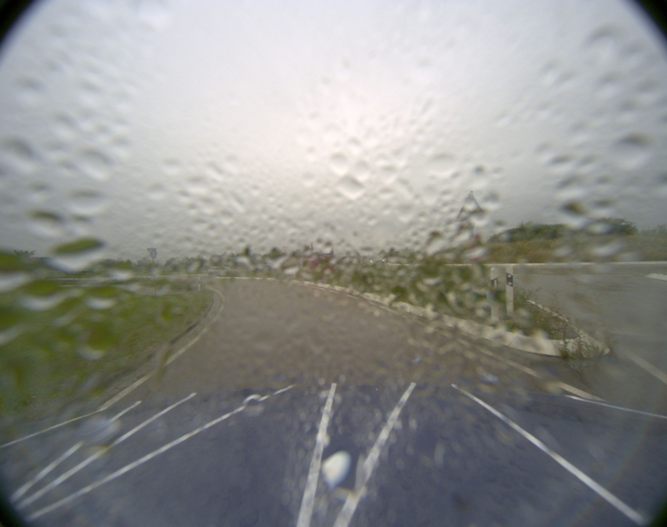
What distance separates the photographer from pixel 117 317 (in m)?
8.83

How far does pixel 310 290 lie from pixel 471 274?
328 inches

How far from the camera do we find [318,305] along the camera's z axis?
9.05 m

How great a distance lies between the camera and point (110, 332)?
22.9ft

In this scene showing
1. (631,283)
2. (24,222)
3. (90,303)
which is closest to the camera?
(24,222)

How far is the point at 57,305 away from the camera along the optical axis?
11.4 m

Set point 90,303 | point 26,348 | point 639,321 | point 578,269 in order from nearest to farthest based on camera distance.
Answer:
point 639,321 → point 26,348 → point 90,303 → point 578,269

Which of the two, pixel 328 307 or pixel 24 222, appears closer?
pixel 24 222

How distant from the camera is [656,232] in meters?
21.4

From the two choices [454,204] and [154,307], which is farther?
[154,307]

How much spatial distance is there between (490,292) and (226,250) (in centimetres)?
5366

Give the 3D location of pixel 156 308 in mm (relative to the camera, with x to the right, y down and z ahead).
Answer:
(-8322, 1962, 10955)

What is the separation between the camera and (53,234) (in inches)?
130

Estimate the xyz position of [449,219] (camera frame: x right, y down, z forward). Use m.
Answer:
(2.97, -1.21, 6.05)

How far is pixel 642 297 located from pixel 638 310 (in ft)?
7.29

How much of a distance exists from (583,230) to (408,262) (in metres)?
22.1

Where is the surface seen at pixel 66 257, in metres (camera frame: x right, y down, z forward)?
(-3.93, -0.12, 3.42)

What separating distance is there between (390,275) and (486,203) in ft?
29.4

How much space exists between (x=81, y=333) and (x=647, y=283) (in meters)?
19.3

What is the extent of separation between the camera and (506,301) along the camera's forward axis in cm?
490

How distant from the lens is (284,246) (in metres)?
24.1

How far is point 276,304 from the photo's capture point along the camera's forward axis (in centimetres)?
1030

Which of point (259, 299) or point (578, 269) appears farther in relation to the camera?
point (578, 269)
